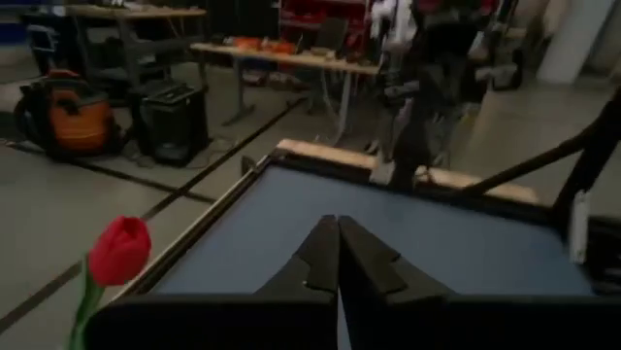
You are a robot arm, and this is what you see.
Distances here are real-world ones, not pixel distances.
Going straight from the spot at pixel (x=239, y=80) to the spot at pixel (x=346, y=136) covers 1.39 meters.
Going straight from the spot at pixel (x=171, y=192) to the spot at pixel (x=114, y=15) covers 2.13 meters.
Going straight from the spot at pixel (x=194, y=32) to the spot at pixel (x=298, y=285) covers 4.54 meters.
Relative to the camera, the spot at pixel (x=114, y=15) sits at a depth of 3.07 meters.
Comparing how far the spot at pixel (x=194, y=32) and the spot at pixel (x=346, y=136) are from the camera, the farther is the spot at pixel (x=194, y=32).
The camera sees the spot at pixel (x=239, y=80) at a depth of 3.52 meters.
